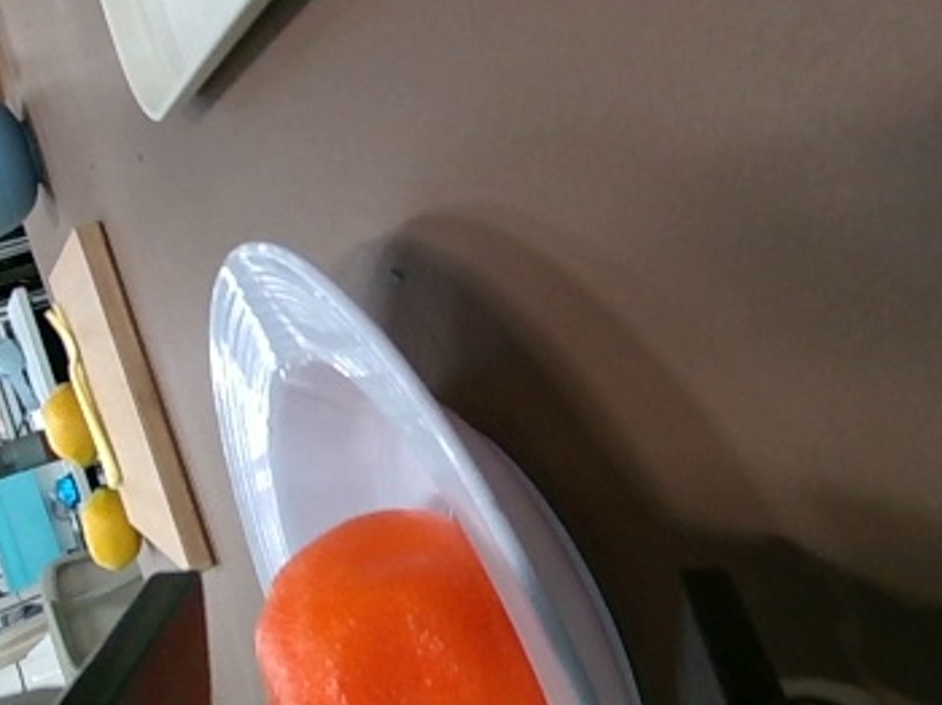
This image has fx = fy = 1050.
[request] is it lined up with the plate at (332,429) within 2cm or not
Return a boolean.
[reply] false
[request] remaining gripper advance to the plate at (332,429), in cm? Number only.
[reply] 11.7
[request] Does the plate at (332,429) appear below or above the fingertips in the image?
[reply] above
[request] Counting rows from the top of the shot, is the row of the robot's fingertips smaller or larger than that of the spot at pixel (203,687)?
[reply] smaller
